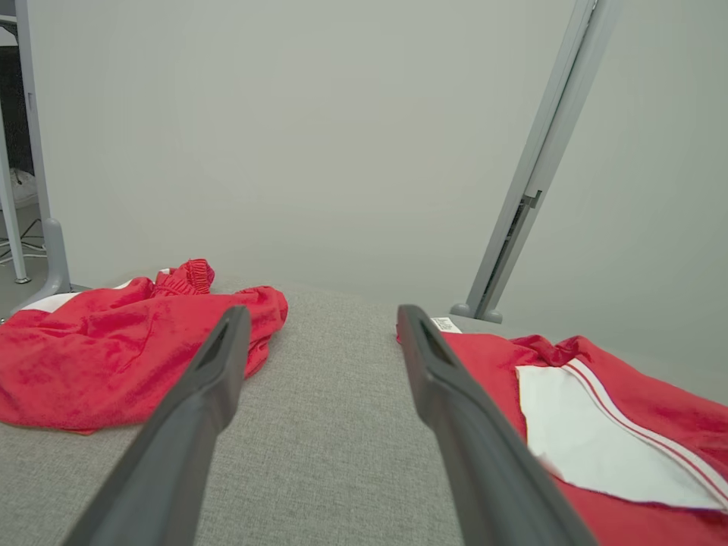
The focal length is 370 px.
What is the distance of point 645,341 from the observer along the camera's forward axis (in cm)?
85.8

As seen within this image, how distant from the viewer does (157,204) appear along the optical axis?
30.44 inches

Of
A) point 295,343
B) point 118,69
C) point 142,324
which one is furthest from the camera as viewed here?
point 118,69

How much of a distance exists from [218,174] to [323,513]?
68.7cm

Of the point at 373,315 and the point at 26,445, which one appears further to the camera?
the point at 373,315

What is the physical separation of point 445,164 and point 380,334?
446mm

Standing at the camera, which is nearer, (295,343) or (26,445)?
(26,445)

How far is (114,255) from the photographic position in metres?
0.83

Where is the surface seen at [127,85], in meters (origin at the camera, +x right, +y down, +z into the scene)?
(-0.455, -0.363, 0.668)

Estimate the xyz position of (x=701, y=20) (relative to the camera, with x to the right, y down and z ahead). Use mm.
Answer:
(554, -413, 612)

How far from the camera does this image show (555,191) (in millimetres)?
737

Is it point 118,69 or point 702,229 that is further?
point 702,229

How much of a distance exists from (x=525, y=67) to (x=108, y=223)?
35.50 inches

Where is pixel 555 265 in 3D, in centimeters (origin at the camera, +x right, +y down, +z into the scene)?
(38.8, -1.6, 79.5)

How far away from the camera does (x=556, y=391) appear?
347 mm

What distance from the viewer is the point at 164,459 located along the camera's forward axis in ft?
0.20

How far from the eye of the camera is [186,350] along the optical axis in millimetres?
258

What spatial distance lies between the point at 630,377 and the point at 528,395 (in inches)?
4.17

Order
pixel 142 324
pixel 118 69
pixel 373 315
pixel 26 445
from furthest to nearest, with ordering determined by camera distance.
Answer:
pixel 118 69 → pixel 373 315 → pixel 142 324 → pixel 26 445

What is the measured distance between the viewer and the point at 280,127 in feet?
2.31

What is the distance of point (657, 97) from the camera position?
0.66 m

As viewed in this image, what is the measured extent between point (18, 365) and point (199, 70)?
620 millimetres

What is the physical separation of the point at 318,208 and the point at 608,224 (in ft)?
1.86
